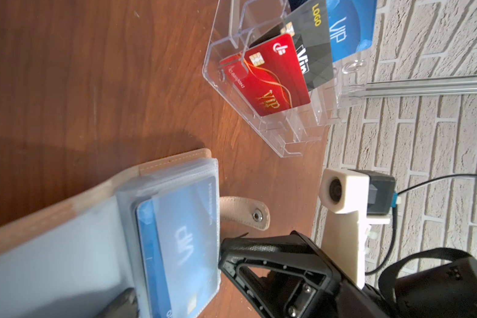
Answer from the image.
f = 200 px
To get the blue credit card located at (178, 216) over to the red VIP card located at (269, 81), would it have to go right or left in the image?
A. left B. right
=> B
With respect to the image's vertical axis, is the black VIP card located at (306, 23) displaced down or up from the red VIP card located at (269, 81)?
A. down B. up
=> B
The blue credit card located at (178, 216) is the goal: which vertical direction on screen gets the red VIP card located at (269, 81) there?
A. up B. down
=> B
Using the black VIP card located at (306, 23) as the anchor, say whether the blue credit card located at (178, 216) is right or left of it in the image.
A. left B. right
=> A
